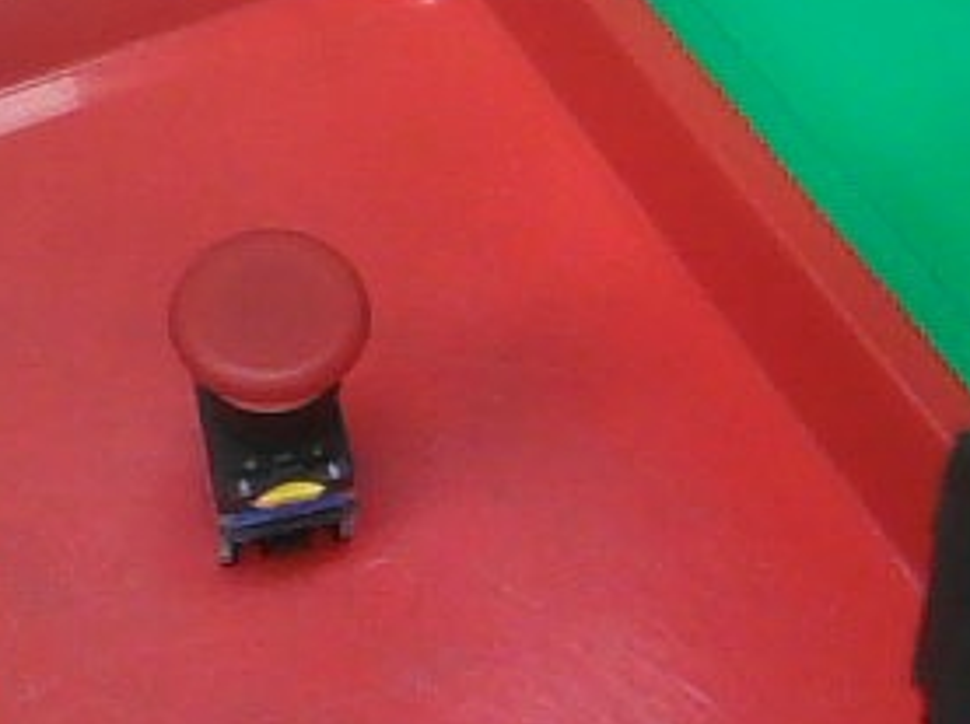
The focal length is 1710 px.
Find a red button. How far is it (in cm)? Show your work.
Pixel: (267, 313)
Edges: (186, 360), (356, 275)
Size in the image = √((356 - 186)² + (360 - 275)²) = 190 px
Physical size ≈ 3.6 cm
Distance = focal length · physical size / size in the image = 1710 · 3.6 / 190 = 32.4 cm
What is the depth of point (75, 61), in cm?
45.6
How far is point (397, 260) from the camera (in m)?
0.424
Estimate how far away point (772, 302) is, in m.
0.406
